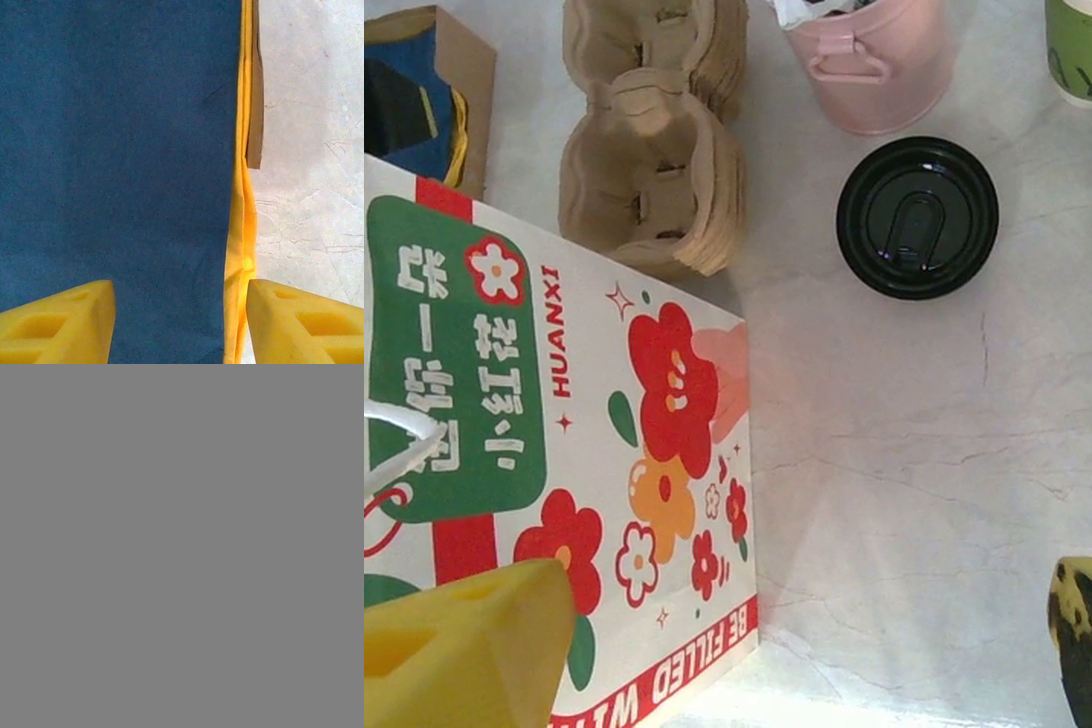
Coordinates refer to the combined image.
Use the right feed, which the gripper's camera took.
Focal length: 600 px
- Going 0.62 m along the direction the fingers point: short of the loose black lid located at (917, 217) still?
= nope
- Left or right: where is the loose black lid located at (917, 217) relative to the jaws?
= right
